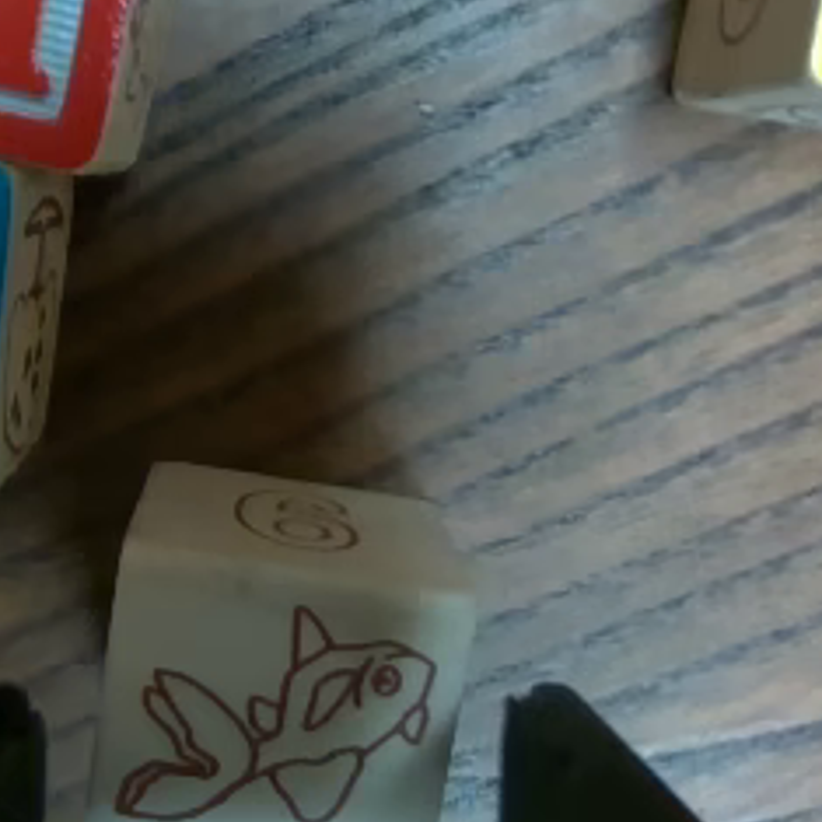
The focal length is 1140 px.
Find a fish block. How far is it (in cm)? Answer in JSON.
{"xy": [295, 606], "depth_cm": 9.6}
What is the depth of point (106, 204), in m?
0.12
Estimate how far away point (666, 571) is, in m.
0.13
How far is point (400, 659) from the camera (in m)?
0.10
